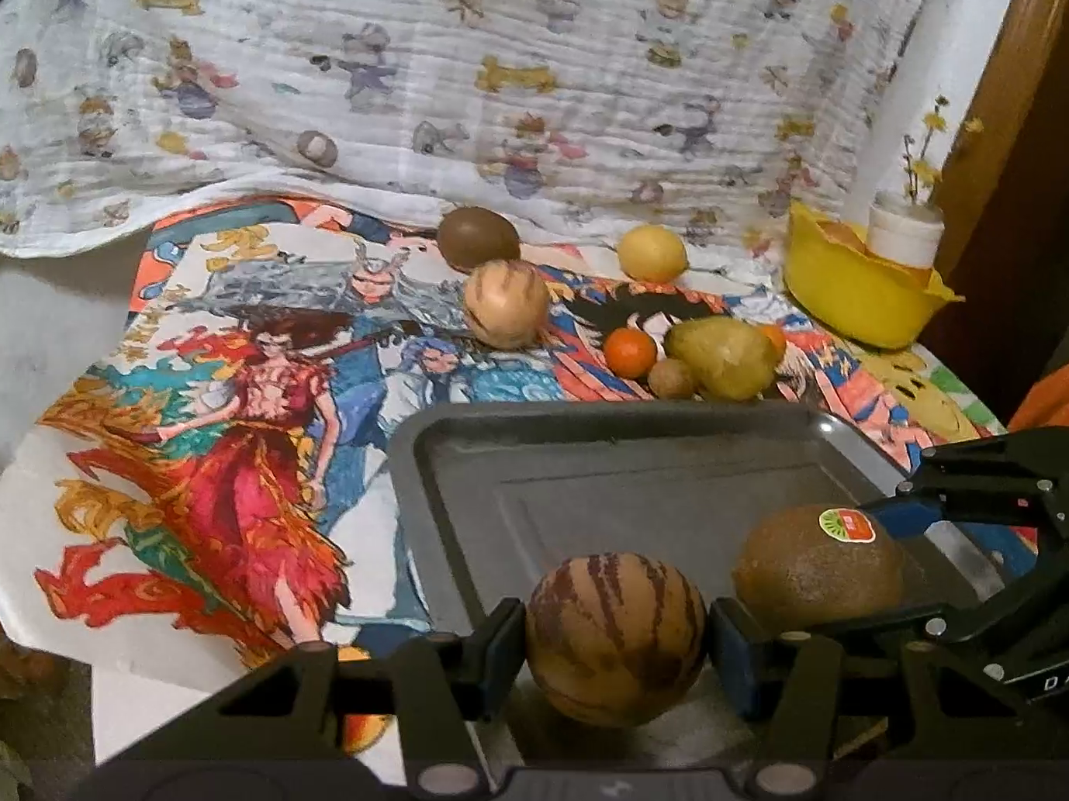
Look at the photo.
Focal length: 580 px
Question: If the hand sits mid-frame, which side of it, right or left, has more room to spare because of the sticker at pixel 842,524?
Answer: left

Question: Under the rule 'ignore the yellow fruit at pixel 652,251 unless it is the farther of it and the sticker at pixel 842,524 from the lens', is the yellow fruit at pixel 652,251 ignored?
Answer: no

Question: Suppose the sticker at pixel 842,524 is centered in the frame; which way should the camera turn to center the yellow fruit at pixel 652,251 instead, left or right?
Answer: left

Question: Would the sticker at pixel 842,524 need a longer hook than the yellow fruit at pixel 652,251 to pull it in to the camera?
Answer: no

